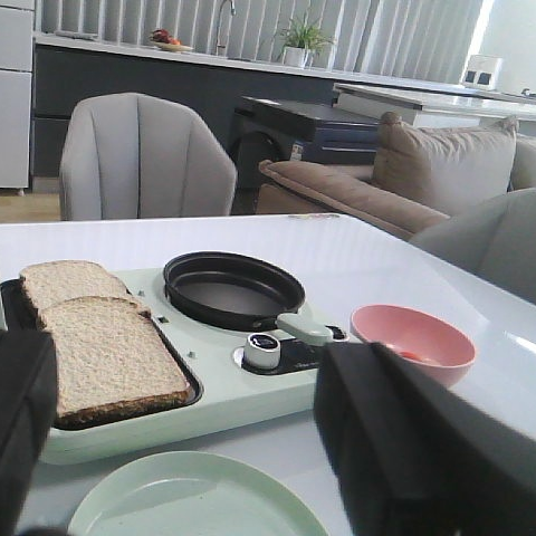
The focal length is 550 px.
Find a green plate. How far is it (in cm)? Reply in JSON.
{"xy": [190, 503], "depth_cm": 42.1}
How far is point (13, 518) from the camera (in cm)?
8.4
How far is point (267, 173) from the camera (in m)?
2.08
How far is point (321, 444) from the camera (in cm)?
51.7
